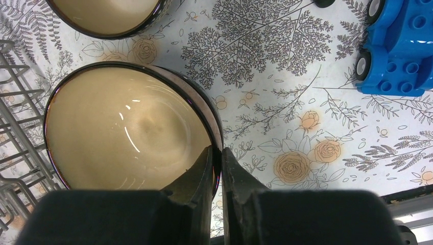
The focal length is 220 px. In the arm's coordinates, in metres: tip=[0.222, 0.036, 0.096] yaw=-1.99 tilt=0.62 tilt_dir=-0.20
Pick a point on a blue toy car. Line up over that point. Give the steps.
Blue toy car: at (399, 46)
Going straight down, the gripper lands at: (231, 119)
Offset right in the image: about 0.132 m
Offset up in the image: about 0.071 m
Image right, in the arm's axes = (cos(yaw), sin(yaw)) = (cos(-1.99), sin(-1.99)) = (-0.407, -0.913)
Image up, in the arm's axes = (-sin(yaw), cos(yaw)) = (0.913, -0.407)
Move = offset right * image right + offset up * image up = 0.132 * (-0.407, -0.913) + 0.071 * (0.913, -0.407) = (0.011, -0.149) m
New position = tip + move = (0.222, 0.036) + (0.011, -0.149) = (0.233, -0.113) m
Length of the move = sqrt(0.011^2 + (-0.149)^2) = 0.149 m
Lined up to begin with (within 0.02 m)? 0.149 >= 0.02, so no
